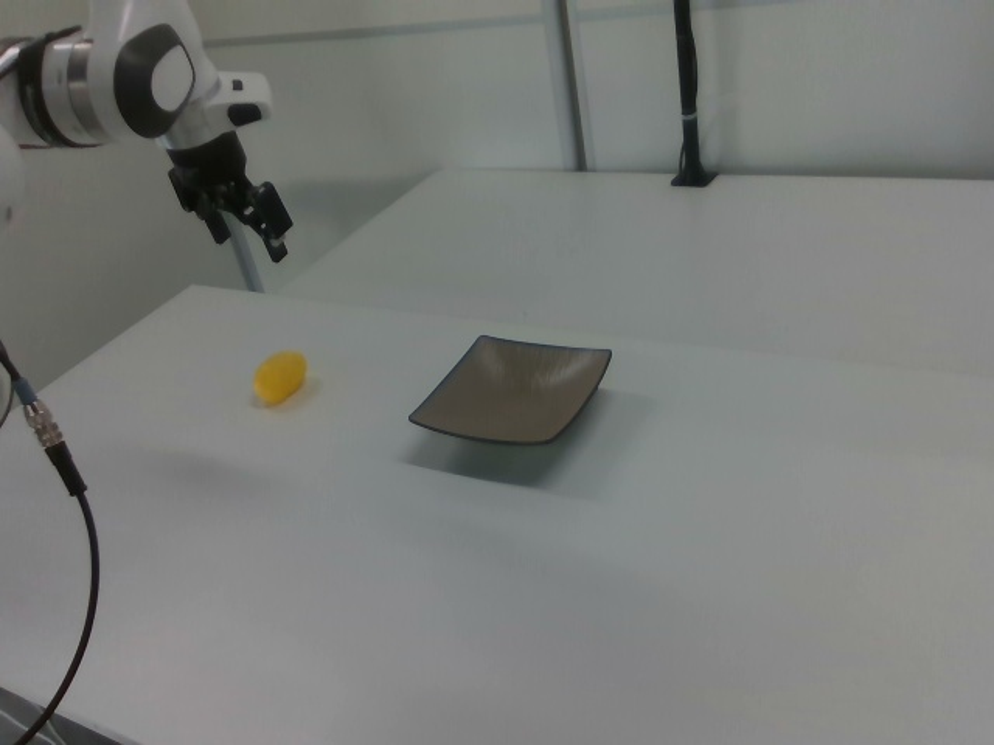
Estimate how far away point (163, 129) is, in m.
0.879
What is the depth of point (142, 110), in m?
0.847
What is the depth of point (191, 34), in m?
0.922
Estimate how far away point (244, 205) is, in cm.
105.6
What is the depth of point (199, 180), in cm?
101.4
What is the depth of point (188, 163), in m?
0.998
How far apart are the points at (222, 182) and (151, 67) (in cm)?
19.1
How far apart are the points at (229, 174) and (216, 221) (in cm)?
12.4
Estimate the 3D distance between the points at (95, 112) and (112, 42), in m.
0.063
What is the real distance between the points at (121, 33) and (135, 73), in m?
0.043
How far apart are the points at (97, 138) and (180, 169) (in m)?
0.146
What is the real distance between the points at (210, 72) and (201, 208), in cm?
18.3
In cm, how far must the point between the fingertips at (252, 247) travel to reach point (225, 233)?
4.5
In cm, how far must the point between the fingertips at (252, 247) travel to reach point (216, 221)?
5.3
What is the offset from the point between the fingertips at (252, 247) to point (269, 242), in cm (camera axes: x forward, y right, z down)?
-4.7, 3.2, 0.1
